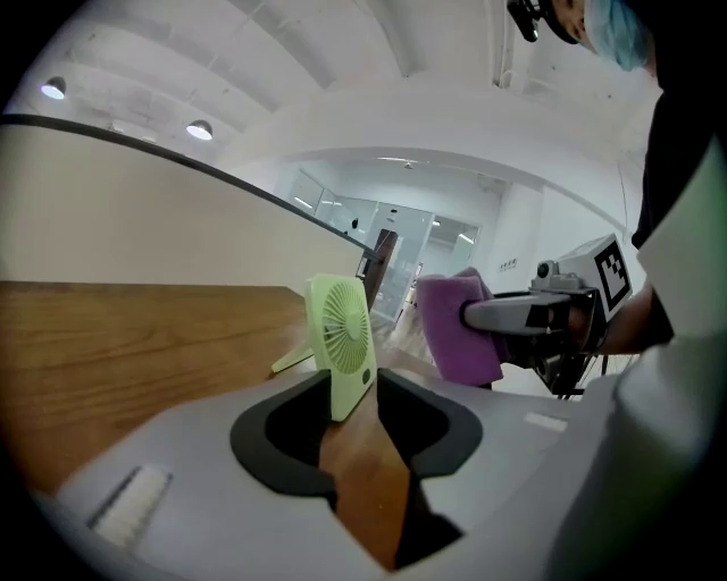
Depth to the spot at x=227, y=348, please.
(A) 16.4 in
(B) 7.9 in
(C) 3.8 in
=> B
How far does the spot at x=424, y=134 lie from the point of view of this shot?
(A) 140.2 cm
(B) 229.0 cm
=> A
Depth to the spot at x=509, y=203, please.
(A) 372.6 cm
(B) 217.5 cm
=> B
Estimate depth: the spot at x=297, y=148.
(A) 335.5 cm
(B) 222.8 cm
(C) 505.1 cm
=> B
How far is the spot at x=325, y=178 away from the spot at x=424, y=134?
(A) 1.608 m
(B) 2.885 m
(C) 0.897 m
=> B
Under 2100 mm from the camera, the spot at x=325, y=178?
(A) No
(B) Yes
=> A
